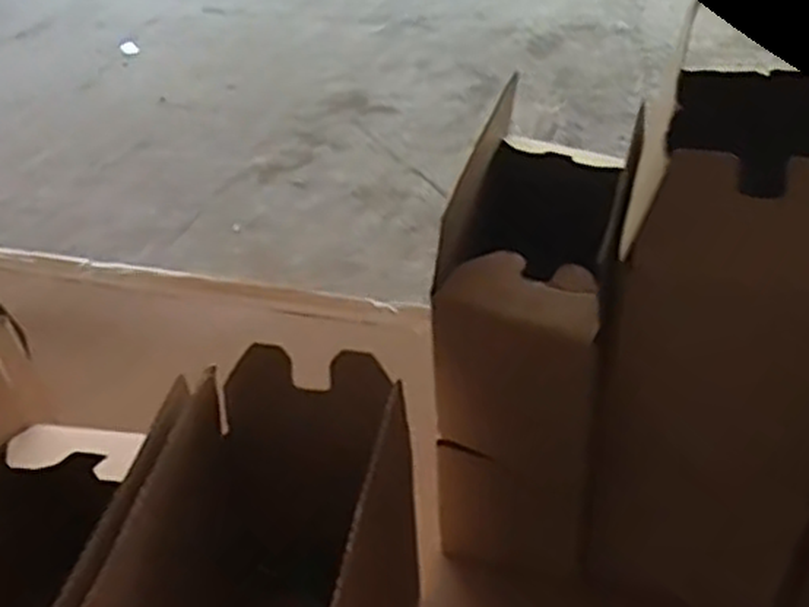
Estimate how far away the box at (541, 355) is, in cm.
62.3
